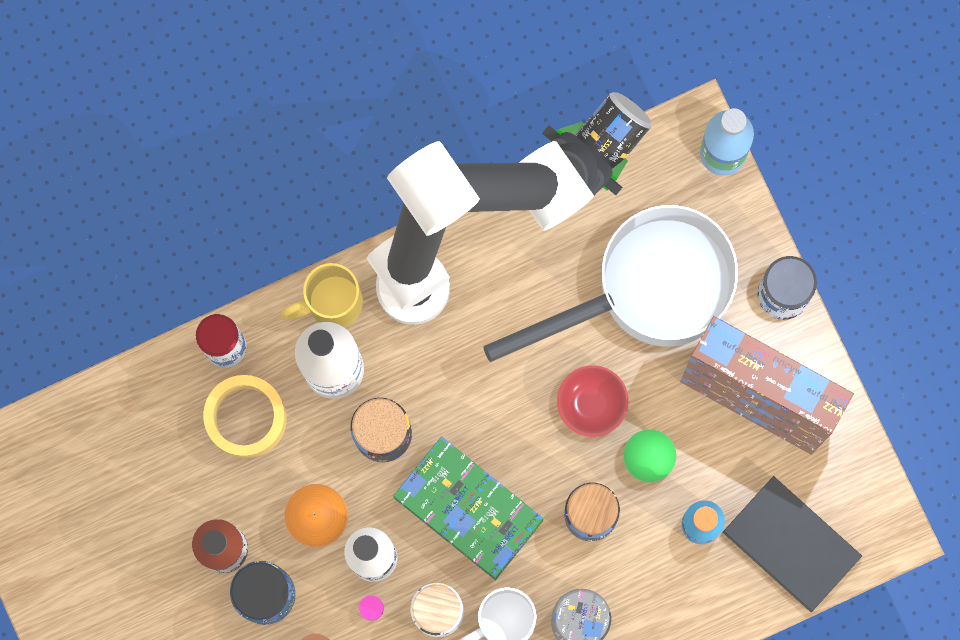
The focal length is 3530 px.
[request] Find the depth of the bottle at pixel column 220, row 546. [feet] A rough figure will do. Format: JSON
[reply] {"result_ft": 14}
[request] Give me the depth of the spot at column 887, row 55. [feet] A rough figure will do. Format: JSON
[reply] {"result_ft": 17}
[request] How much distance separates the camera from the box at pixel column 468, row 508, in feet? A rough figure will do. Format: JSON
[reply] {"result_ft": 14}
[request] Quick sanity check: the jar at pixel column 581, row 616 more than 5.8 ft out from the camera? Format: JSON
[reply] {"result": true}
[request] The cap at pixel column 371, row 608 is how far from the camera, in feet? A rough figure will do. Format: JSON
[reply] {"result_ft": 15}
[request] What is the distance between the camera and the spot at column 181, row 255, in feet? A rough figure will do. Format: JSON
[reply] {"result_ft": 17}
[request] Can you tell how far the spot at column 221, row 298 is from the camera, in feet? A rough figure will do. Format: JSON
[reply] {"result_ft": 17}
